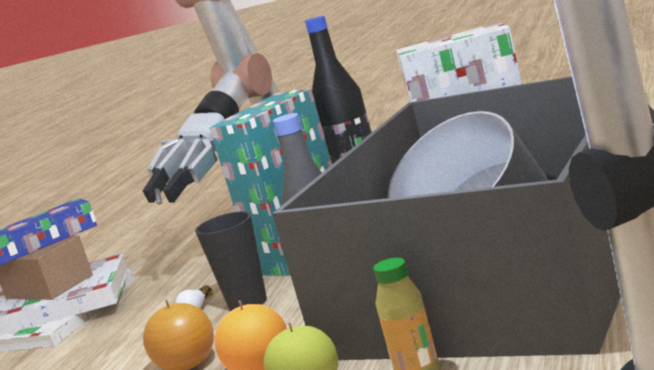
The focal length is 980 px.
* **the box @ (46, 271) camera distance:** 4 ft
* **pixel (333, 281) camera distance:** 3 ft
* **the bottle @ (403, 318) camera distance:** 3 ft
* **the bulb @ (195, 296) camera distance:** 4 ft
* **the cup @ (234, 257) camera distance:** 4 ft
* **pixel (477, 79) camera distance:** 5 ft
